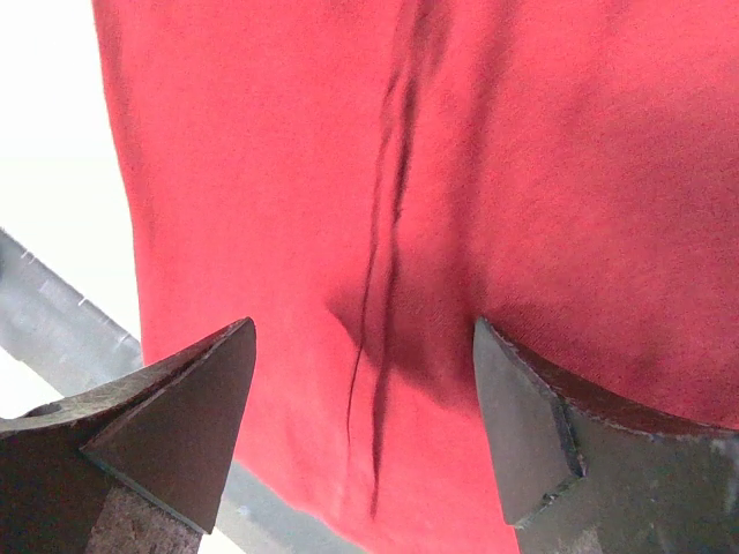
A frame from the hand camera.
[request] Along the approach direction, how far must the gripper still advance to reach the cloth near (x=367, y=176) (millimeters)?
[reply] ~31 mm.
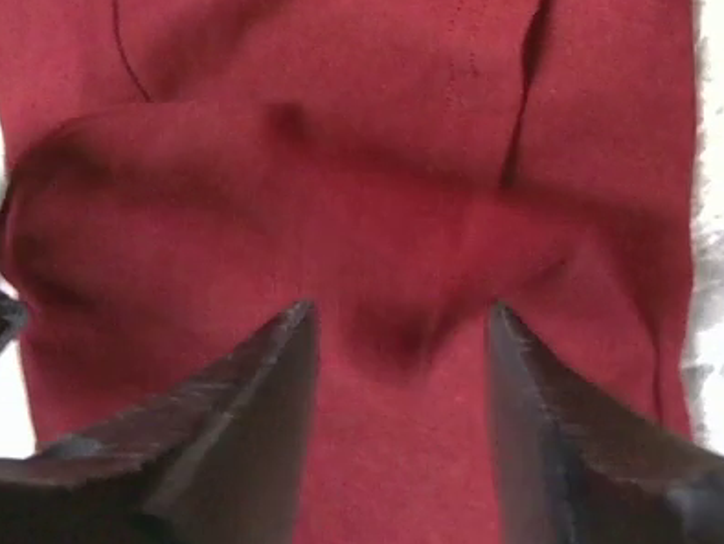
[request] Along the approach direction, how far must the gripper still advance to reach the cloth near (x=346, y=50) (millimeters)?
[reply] ~101 mm.
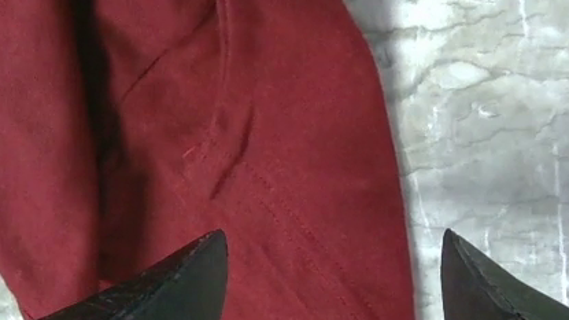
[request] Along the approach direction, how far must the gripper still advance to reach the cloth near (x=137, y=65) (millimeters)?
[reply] ~64 mm.
